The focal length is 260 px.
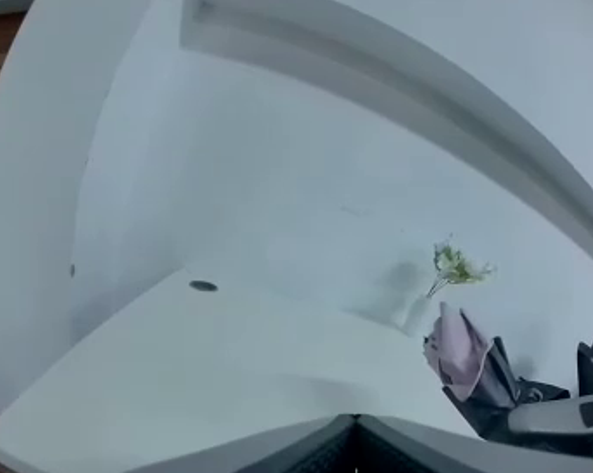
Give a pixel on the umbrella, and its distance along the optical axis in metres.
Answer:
(456, 347), 0.204 metres

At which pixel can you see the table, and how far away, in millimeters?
(195, 366), 318 millimeters

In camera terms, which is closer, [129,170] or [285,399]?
[285,399]

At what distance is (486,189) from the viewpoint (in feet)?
2.376

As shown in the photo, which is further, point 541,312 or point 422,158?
point 541,312

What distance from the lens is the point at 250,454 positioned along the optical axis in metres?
0.065

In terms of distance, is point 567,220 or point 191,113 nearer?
point 191,113

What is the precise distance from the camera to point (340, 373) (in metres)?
0.390

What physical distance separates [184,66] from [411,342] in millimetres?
954

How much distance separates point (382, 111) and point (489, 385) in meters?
0.715

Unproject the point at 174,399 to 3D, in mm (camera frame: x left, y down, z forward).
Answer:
(142, 171, 249)

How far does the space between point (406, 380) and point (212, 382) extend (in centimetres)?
34.4

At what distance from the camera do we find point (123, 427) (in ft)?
0.629

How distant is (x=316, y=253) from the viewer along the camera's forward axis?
709 mm

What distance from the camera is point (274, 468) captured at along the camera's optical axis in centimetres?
5.6

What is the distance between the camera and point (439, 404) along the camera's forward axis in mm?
344

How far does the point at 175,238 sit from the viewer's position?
26.92 inches

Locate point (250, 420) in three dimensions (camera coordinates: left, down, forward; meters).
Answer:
(0.059, 0.199, 0.248)

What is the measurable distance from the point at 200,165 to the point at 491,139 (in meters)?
0.882
